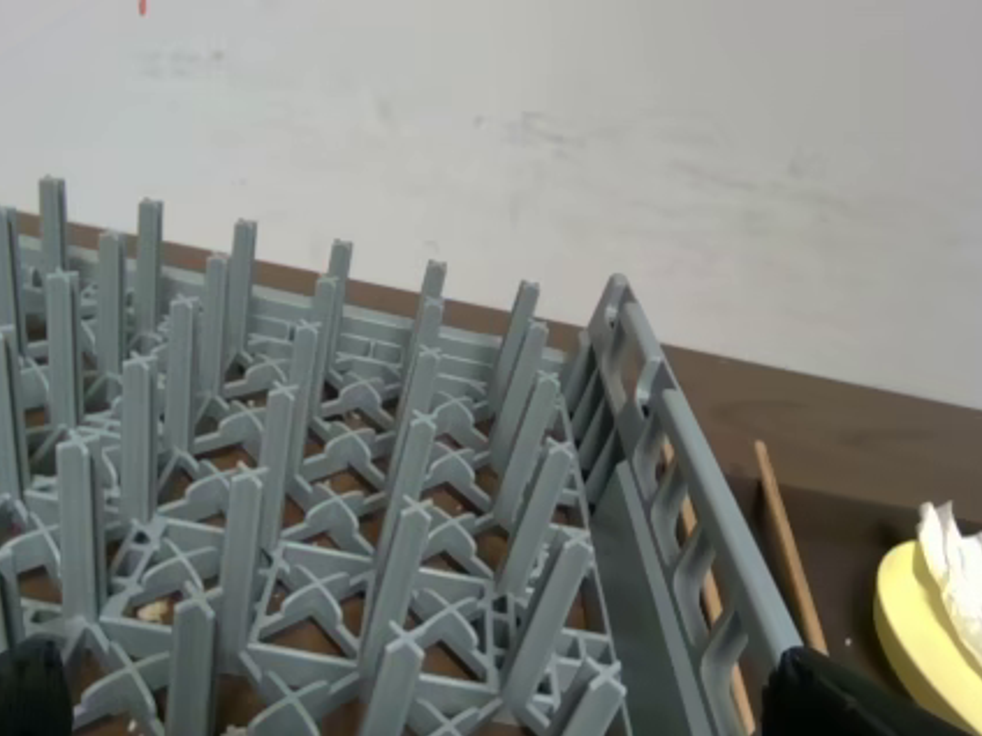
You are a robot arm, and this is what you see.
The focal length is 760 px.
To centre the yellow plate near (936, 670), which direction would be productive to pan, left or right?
Right.

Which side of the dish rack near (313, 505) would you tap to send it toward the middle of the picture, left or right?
Left.

